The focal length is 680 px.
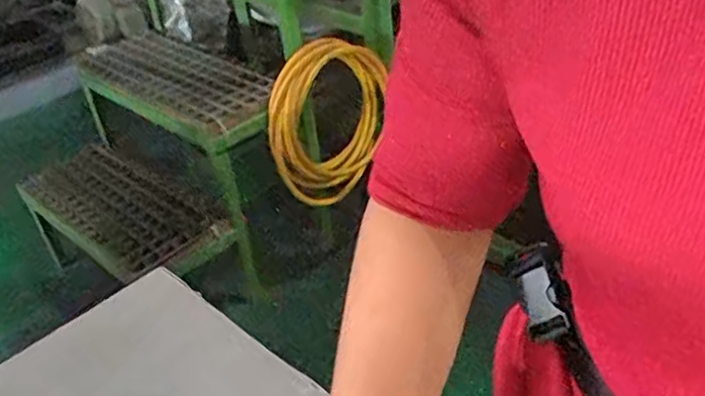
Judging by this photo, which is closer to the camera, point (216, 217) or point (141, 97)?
point (216, 217)

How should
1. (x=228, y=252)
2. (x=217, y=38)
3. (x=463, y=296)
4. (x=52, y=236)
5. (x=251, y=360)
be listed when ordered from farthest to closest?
1. (x=217, y=38)
2. (x=52, y=236)
3. (x=228, y=252)
4. (x=251, y=360)
5. (x=463, y=296)

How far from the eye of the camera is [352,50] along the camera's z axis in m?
1.696

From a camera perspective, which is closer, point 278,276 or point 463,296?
point 463,296

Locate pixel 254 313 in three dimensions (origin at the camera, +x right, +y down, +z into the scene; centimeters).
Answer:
(-23.1, 27.3, 160.4)

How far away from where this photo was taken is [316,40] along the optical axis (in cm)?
162.8

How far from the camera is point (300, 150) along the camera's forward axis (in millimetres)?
1642

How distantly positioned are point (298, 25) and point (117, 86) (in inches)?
35.06

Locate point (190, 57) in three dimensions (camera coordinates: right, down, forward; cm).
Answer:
(-63.2, -54.7, 264.6)

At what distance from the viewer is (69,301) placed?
2.039 metres

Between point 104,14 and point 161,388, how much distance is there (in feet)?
7.558

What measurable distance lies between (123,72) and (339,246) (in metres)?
1.112

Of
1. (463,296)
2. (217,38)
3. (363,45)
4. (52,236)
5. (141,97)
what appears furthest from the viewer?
(217,38)

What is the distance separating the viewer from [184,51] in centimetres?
262.6

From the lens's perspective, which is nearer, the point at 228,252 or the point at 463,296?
the point at 463,296

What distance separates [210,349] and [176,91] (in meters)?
1.840

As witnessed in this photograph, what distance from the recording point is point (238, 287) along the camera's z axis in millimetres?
1579

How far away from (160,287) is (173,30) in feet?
6.221

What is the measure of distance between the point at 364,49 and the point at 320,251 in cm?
54.0

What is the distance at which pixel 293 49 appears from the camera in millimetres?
1627

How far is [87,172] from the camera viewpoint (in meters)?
2.009

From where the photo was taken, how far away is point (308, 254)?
1.694 metres

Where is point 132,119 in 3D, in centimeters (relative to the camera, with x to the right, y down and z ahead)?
(-71.3, -25.5, 219.4)
